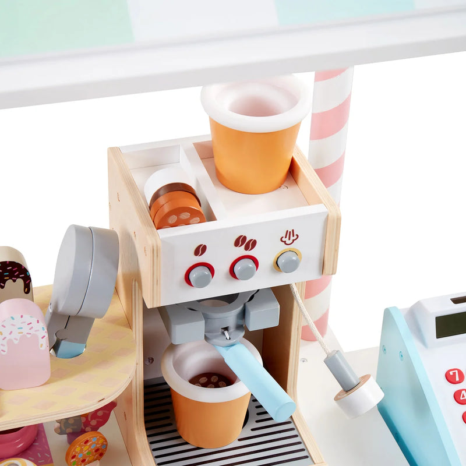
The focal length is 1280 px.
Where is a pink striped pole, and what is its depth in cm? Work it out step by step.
Location: (327, 167)
Edge pixels: (313, 339), (334, 71)
Size in the image = sqrt((334 - 313)^2 + (339 - 71)^2) = 269 px
Actual size: about 20.9 cm
Depth = focal length * actual size / size in the image = 1280 * 20.9 / 269 = 99.4 cm
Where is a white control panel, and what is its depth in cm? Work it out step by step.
Location: (242, 253)
Edge pixels: (162, 269), (324, 236)
Size in the image = sqrt((324 - 162)^2 + (269 - 236)^2) = 165 px
Actual size: about 11.1 cm
Depth = focal length * actual size / size in the image = 1280 * 11.1 / 165 = 86.1 cm
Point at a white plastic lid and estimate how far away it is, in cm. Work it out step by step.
Location: (257, 103)
Edge pixels: (203, 105), (310, 101)
Size in the image = sqrt((310 - 203)^2 + (105 - 101)^2) = 107 px
Actual size: about 7.4 cm
Depth = focal length * actual size / size in the image = 1280 * 7.4 / 107 = 88.5 cm
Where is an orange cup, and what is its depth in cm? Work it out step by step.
Location: (254, 130)
Edge pixels: (239, 191), (268, 78)
Size in the image = sqrt((268 - 239)^2 + (191 - 78)^2) = 117 px
Actual size: about 8.0 cm
Depth = focal length * actual size / size in the image = 1280 * 8.0 / 117 = 87.5 cm
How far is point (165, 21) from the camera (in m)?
0.56
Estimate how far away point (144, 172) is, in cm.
91.0
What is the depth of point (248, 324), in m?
0.90
